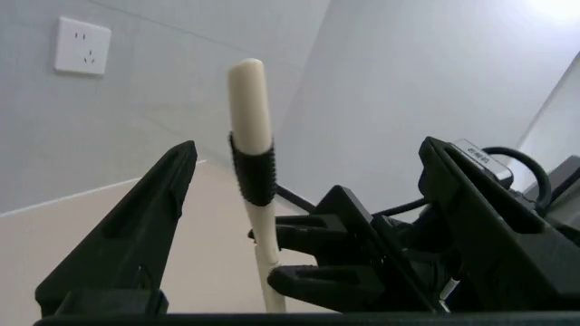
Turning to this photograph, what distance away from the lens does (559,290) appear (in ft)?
0.215

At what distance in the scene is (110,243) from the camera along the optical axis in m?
0.078

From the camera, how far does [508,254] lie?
8.0 centimetres

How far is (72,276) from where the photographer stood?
69 mm

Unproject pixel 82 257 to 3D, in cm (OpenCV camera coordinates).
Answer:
(-5.1, 2.2, 7.3)

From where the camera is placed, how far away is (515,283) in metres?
0.077

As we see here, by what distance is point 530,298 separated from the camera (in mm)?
72

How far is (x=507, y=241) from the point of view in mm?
80

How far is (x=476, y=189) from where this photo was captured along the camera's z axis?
0.096 metres

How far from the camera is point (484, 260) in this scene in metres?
0.090
